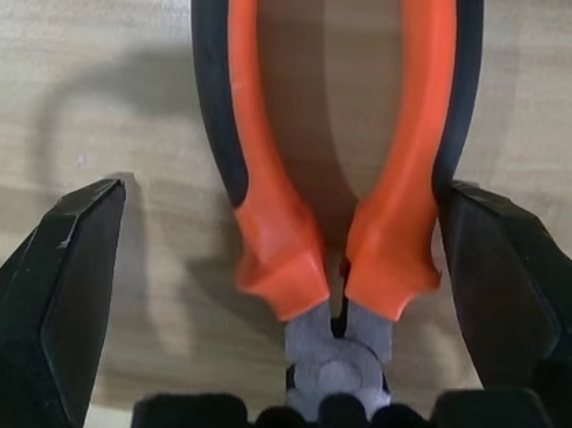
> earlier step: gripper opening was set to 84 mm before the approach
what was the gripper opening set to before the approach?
84 mm
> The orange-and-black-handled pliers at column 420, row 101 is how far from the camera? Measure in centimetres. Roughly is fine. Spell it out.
Eleven centimetres
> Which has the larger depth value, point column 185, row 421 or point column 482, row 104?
Point column 482, row 104
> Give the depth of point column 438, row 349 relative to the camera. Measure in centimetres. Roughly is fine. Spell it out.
Thirteen centimetres
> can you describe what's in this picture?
a pair of pliers with orange and black handles lies on a light wood-look surface, with dark gripper fingers on either side of it.
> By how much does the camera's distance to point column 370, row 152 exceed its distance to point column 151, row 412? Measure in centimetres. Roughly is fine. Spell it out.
Six centimetres
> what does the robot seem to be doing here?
it looks like the gripper is lined up to grab the hand tool, or has just let go of it.
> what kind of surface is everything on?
it's a light brown surface with a wood-grain look.
